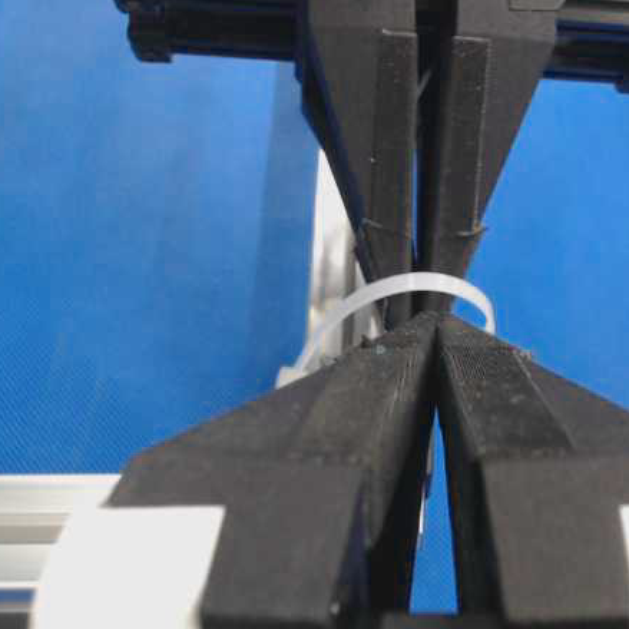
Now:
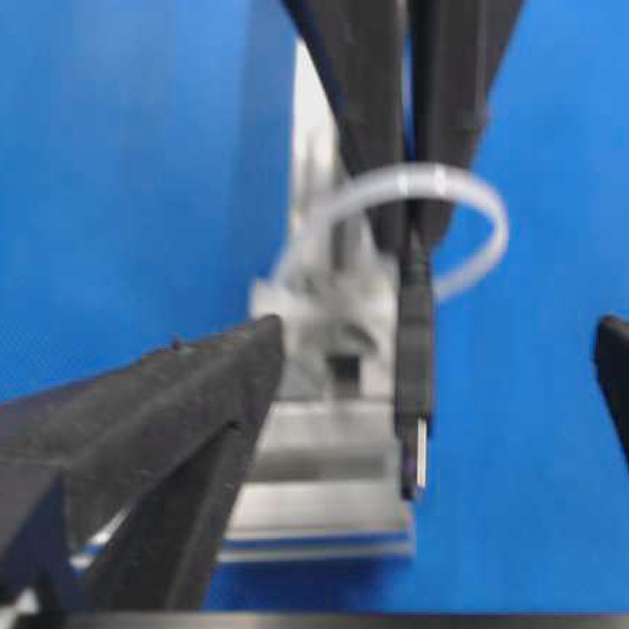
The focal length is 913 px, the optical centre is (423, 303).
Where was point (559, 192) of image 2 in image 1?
[540, 294]
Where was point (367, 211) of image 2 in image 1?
[377, 302]
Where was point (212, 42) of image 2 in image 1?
[241, 160]
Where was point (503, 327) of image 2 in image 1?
hidden
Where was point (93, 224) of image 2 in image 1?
[135, 315]
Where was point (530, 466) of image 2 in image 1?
hidden
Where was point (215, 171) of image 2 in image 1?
[242, 271]
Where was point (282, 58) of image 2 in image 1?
[302, 175]
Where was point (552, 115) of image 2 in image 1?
[535, 228]
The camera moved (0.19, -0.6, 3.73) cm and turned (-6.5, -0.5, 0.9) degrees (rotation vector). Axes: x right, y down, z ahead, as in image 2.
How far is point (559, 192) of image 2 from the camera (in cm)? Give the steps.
In image 1: (540, 294)
Lens distortion: small
Corrected for the turn = (540, 294) rotated by (6.5, 0.5, -0.9) degrees = (548, 188)
Disparity in x = 548 - 559 = -11 px
Pixels from centre = 548 - 423 = 125 px
Depth = (focal length × move right - pixels from centre × move ahead) / disparity = (913 × 0.19 - 125 × 3.73) / (-11) = (173.47 - 466.25) / (-11) = -292.78 / (-11) = 26.6 cm
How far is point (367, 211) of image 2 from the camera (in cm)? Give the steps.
In image 1: (377, 302)
Lens distortion: small
Corrected for the turn = (377, 302) rotated by (6.5, 0.5, -0.9) degrees = (384, 199)
Disparity in x = 384 - 367 = 17 px
Pixels from centre = 384 - 423 = -39 px
Depth = (focal length × move right - pixels from centre × move ahead) / disparity = (913 × 0.19 - (-39) × 3.73) / 17 = (173.47 - (-145.47)) / 17 = 318.94 / 17 = 18.8 cm
